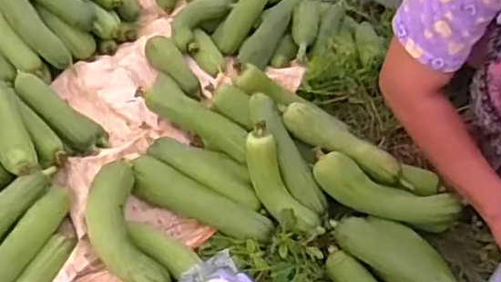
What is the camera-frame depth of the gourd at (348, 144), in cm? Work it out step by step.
Edges: (283, 109), (401, 177)
Actual span across the line of sight ≈ 23.3 cm
Apparent span = √((401 - 283)² + (177 - 109)²) = 136 px
Focal length ≈ 610 px
Depth = focal length × actual span / apparent span = 610 × 23.3 / 136 = 104.5 cm
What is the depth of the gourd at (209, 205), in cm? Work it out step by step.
Edges: (131, 163), (270, 237)
Actual span across the line of sight ≈ 26.1 cm
Apparent span = √((270 - 131)² + (237 - 163)²) = 157 px
Depth = focal length × actual span / apparent span = 610 × 26.1 / 157 = 101.4 cm
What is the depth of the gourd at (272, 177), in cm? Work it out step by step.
Edges: (249, 132), (312, 236)
Actual span across the line of sight ≈ 19.8 cm
Apparent span = √((312 - 249)² + (236 - 132)²) = 122 px
Depth = focal length × actual span / apparent span = 610 × 19.8 / 122 = 99.0 cm
